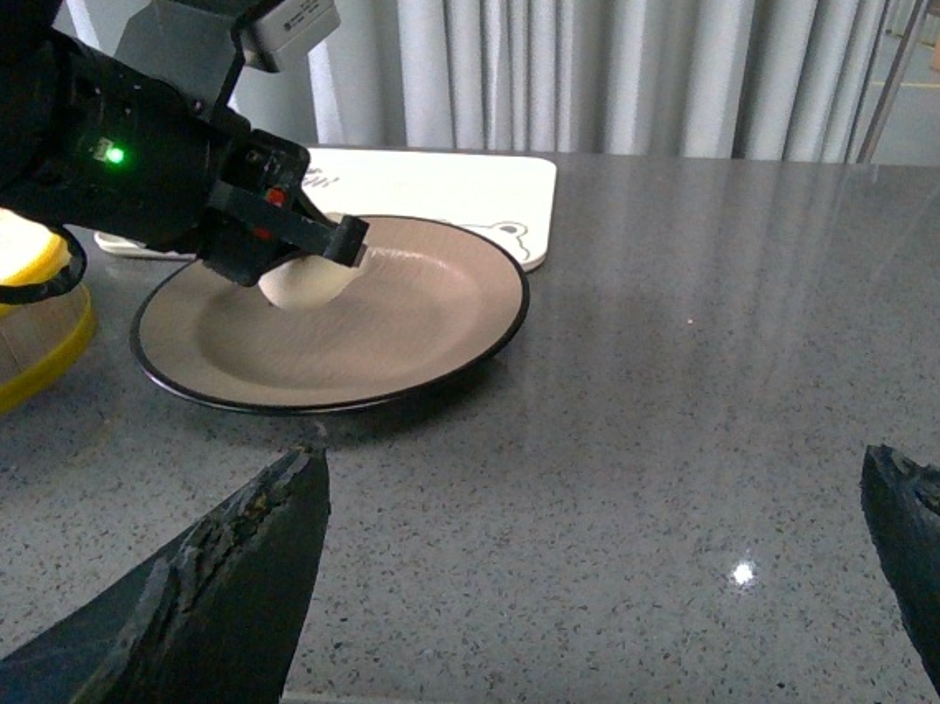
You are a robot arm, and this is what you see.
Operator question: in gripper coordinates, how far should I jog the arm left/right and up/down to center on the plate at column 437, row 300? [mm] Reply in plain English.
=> Move the gripper 68 mm left and 136 mm down.
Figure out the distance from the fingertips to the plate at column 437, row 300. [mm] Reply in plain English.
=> I'd put it at 336 mm.
